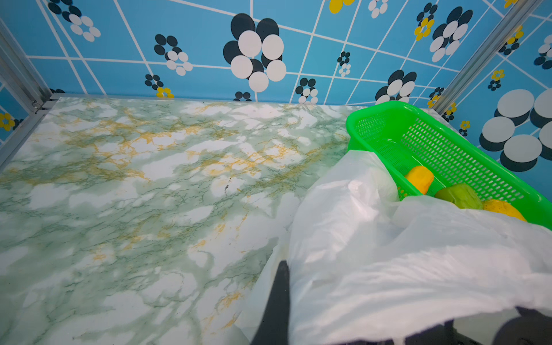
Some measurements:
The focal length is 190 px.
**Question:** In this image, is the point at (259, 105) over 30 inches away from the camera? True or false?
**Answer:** False.

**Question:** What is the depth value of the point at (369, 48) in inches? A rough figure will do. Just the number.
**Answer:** 21

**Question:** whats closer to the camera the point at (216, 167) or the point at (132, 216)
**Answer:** point at (132, 216)

